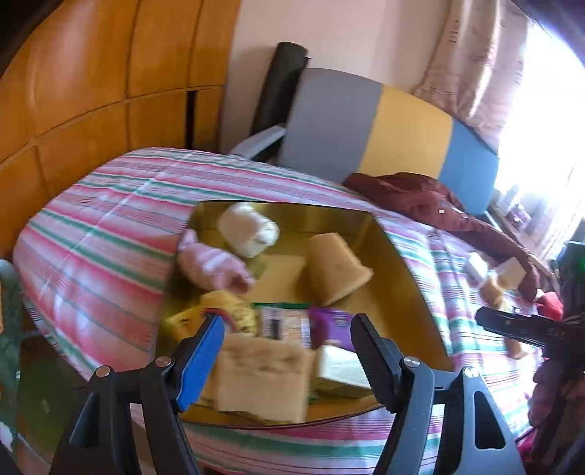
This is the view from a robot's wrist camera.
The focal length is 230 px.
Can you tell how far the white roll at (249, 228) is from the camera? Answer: 281 millimetres.
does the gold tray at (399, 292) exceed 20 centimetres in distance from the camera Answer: Yes.
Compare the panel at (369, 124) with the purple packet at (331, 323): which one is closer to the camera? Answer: The purple packet.
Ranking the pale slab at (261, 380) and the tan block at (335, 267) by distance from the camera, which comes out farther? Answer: The tan block.
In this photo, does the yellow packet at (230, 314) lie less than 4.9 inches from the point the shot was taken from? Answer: No.
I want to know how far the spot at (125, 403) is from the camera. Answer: 55 millimetres.
